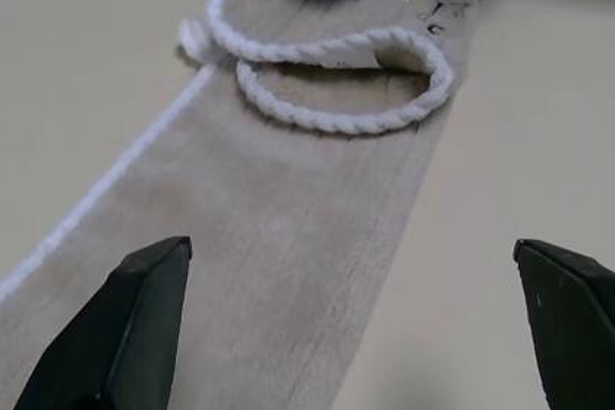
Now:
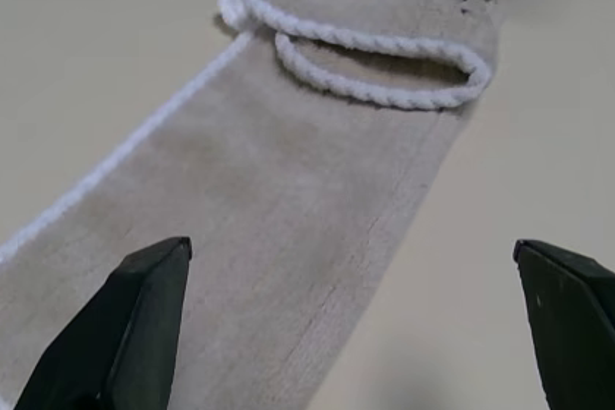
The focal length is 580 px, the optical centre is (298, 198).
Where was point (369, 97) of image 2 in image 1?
[336, 128]
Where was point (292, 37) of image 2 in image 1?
[254, 64]
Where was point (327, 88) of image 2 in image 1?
[292, 123]
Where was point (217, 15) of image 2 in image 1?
[179, 47]
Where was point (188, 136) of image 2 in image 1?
[152, 185]
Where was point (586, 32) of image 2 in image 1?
[557, 39]
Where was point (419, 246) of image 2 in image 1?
[403, 288]
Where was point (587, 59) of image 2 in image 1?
[561, 67]
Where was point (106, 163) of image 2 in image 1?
[66, 221]
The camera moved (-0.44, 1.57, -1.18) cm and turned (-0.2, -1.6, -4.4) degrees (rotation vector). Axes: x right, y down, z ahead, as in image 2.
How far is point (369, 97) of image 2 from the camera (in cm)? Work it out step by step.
Match in image 1: (336, 128)
Lens distortion: small
Without the rotation = (336, 128) rotated by (0.2, 1.6, 4.4) degrees = (358, 130)
Disparity in y = 130 - 97 = 33 px
Pixels from centre = 130 - 198 = -68 px
Depth = (focal length * move down - pixels from centre * move ahead) / disparity = (580 * 1.57 - (-68) * (-1.18)) / 33 = (910.6 - 80.24) / 33 = 830.36 / 33 = 25.2 cm
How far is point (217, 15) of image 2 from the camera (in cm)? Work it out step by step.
Match in image 1: (179, 47)
Lens distortion: small
Without the rotation = (179, 47) rotated by (0.2, 1.6, 4.4) degrees = (208, 38)
Disparity in y = 38 - 15 = 23 px
Pixels from centre = 38 - 198 = -160 px
Depth = (focal length * move down - pixels from centre * move ahead) / disparity = (580 * 1.57 - (-160) * (-1.18)) / 23 = (910.6 - 188.8) / 23 = 721.8 / 23 = 31.4 cm
